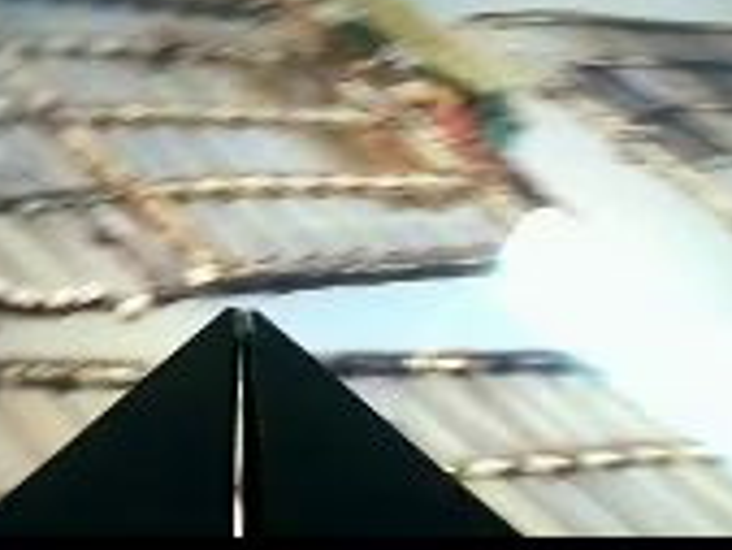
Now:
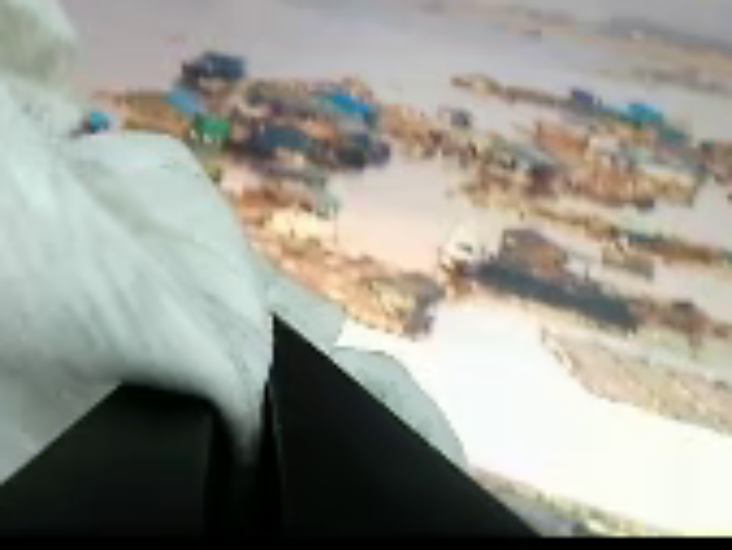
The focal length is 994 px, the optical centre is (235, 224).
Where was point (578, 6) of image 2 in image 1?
out of view
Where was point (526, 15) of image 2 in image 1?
out of view
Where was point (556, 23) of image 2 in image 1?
out of view
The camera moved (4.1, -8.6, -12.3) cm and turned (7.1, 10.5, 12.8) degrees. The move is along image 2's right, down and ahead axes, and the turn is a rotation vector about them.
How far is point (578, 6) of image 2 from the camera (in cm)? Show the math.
Match in image 1: out of view, so can't triangulate
Depth: about 74.6 cm
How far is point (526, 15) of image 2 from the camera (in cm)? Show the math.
Match in image 1: out of view, so can't triangulate
Depth: about 74.2 cm
